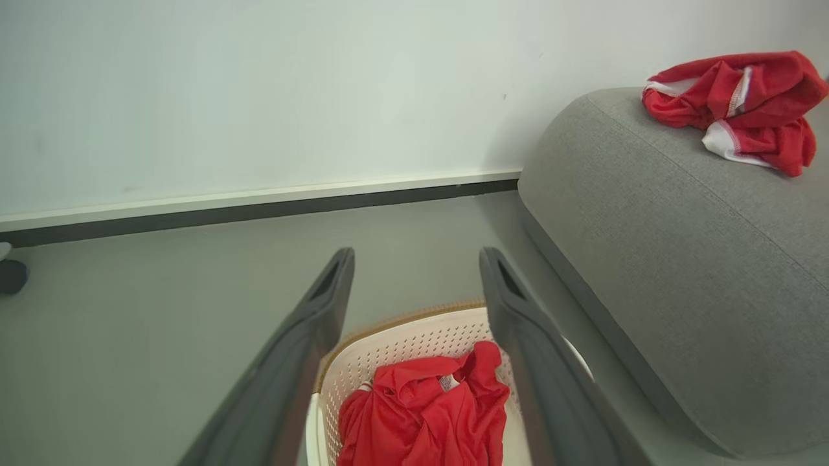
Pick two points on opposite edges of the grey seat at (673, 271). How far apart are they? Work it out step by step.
Actual span ~ 42.2 cm
Endpoints: (673, 128), (673, 425)
Span in pixels = 425 - 128 = 297 px
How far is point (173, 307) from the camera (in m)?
0.50
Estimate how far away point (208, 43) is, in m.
0.42
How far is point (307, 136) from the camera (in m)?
0.56
